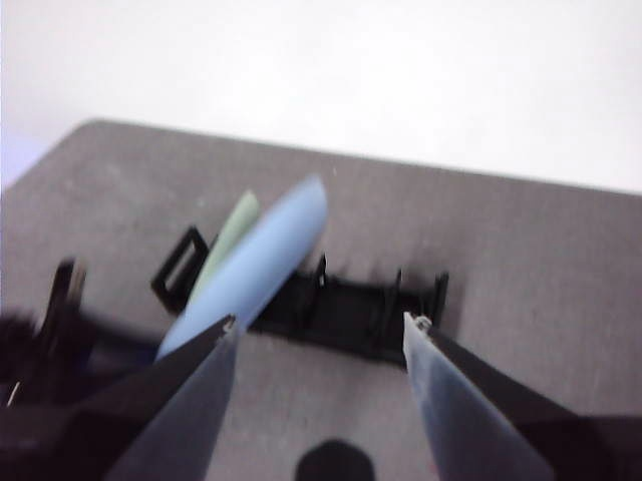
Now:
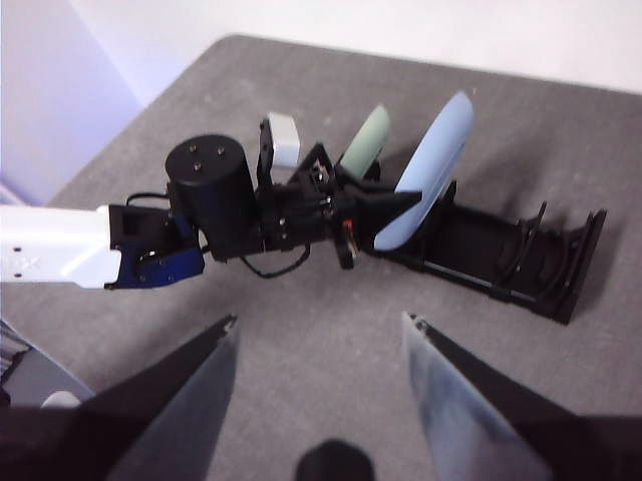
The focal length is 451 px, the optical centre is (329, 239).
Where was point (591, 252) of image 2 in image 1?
[440, 309]
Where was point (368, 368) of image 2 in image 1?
[257, 450]
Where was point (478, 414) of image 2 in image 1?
on the gripper
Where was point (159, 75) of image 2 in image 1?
[13, 159]
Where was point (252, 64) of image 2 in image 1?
[118, 149]
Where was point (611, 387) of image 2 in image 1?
hidden
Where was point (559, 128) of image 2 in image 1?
[406, 202]
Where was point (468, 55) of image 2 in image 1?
[326, 141]
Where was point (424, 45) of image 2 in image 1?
[287, 132]
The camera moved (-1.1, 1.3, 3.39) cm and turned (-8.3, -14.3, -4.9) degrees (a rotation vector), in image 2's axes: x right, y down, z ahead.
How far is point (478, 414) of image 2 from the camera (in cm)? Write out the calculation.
Match in image 1: it moves with the camera, so can't triangulate
Estimated depth ~ 8.7 cm
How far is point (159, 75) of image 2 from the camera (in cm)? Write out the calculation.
Match in image 1: (13, 159)
Lens distortion: small
With the camera's turn undone = (13, 159) rotated by (8.3, 14.3, 4.9) degrees = (160, 84)
Shift in y = 84 - 75 = 9 px, too small to triangulate
Estimated depth ~ 141.0 cm
